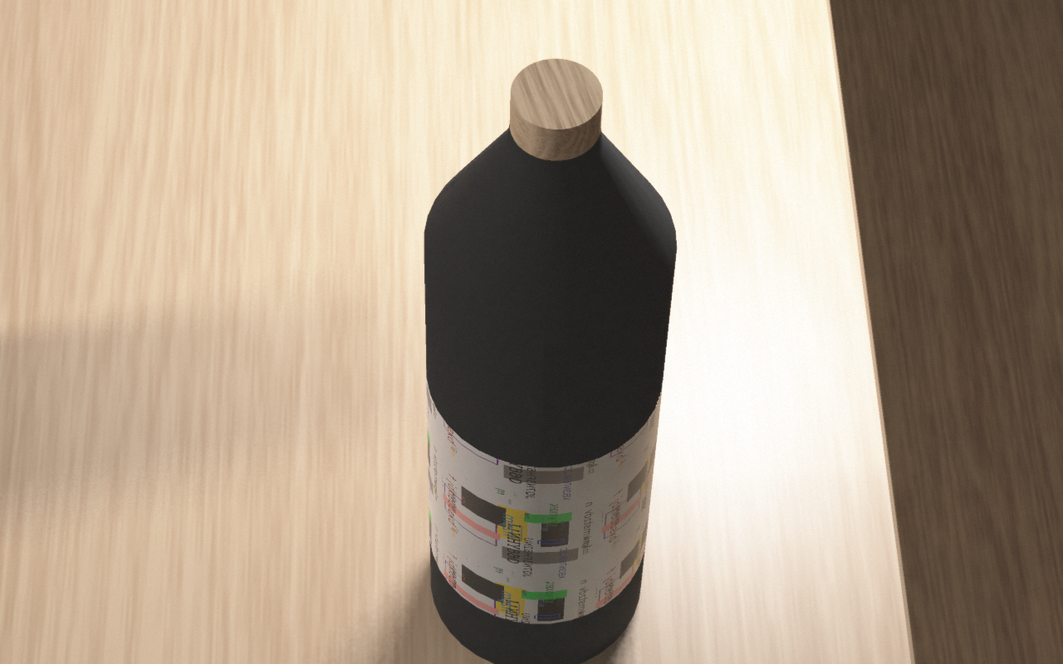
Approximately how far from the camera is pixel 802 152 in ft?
4.133

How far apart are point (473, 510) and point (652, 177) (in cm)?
28.5

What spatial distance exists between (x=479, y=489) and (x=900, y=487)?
119.1 centimetres

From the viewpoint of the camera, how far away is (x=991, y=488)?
214.6 cm

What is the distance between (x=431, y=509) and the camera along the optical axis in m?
1.059

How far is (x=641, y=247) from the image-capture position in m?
0.911

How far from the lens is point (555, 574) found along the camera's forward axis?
1035 mm

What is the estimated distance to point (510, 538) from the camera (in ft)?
3.333

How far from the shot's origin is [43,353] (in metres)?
1.185

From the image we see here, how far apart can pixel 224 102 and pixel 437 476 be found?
314 mm

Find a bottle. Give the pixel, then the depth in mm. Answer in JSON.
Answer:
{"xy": [544, 378], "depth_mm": 926}

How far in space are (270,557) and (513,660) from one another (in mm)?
114

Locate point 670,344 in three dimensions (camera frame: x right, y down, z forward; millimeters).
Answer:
(62, 6, 1195)

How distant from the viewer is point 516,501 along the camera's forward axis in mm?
993

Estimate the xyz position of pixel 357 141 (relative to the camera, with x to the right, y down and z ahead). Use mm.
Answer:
(-81, -89, 1258)

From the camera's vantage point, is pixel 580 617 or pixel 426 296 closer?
pixel 426 296

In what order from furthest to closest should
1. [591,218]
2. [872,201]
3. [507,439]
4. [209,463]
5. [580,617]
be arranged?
[872,201] → [209,463] → [580,617] → [507,439] → [591,218]

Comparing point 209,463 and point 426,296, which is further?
point 209,463
